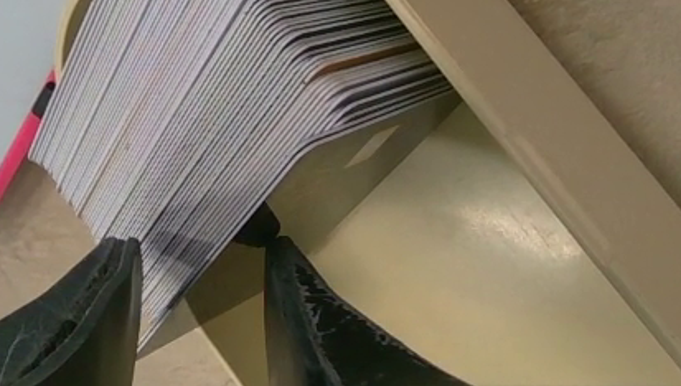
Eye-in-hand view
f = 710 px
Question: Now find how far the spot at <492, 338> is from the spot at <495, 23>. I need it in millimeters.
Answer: ~86 millimeters

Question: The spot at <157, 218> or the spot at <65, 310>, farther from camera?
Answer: Probably the spot at <157, 218>.

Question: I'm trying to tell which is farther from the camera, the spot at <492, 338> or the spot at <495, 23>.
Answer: The spot at <492, 338> is further.

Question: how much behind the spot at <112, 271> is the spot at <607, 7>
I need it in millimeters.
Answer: Estimated 28 millimeters.

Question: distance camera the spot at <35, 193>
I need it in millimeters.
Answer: Its depth is about 279 millimeters.

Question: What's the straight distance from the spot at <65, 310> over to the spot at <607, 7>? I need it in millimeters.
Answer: It comes to 113 millimeters.

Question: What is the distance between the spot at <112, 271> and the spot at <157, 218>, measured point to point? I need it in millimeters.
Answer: I'd say 29 millimeters.

